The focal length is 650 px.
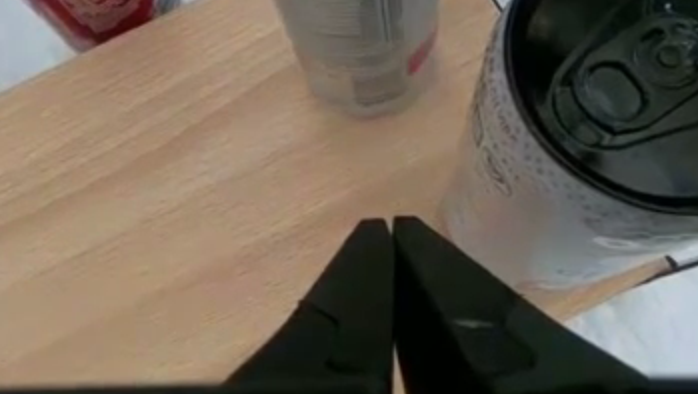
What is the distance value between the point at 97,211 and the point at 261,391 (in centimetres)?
25.5

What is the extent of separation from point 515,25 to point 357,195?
15.5 centimetres

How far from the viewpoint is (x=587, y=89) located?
0.375ft

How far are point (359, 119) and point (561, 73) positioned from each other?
0.529ft

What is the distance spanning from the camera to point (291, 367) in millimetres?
61

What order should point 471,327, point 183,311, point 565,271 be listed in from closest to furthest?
1. point 471,327
2. point 565,271
3. point 183,311

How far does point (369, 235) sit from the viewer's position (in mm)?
97

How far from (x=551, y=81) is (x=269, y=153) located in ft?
0.56

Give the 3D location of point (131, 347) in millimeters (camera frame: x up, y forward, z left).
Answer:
(-59, 257, 86)

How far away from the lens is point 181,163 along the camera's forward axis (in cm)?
27.3

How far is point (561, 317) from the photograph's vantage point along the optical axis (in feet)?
0.83

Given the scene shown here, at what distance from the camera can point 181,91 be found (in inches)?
11.02

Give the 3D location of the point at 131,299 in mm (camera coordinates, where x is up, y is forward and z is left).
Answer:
(-41, 261, 88)

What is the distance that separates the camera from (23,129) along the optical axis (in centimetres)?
27.9

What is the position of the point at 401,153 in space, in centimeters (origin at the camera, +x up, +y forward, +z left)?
(1.9, 26.9, -2.1)

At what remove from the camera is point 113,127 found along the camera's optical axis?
0.28 metres

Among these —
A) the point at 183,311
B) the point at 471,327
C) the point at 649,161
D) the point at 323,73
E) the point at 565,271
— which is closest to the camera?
the point at 471,327

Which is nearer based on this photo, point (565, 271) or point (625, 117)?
point (625, 117)

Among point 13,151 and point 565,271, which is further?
point 13,151

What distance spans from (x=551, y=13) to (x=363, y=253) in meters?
0.06

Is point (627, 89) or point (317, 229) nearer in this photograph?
point (627, 89)

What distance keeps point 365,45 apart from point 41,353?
0.577ft

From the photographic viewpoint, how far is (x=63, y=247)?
0.876ft
